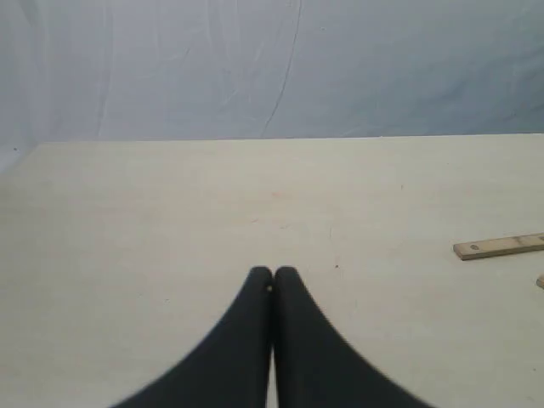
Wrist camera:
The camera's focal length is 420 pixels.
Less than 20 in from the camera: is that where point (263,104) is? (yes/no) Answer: no
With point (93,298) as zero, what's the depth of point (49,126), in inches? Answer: 16.3
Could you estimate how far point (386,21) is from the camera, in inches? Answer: 29.9
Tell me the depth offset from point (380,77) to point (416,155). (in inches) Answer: -7.0
